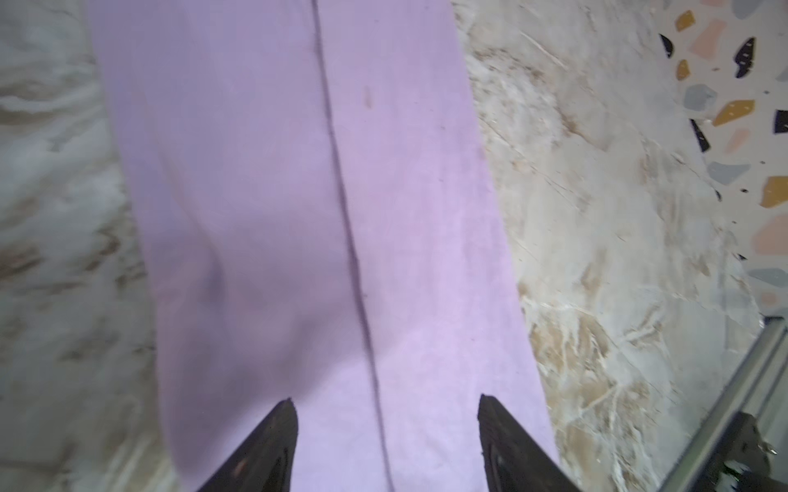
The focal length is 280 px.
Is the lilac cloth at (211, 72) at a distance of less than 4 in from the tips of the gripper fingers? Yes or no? no
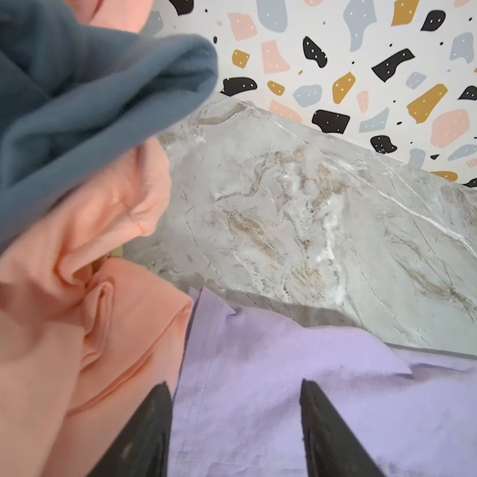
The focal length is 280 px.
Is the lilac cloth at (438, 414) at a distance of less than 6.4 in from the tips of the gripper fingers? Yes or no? no
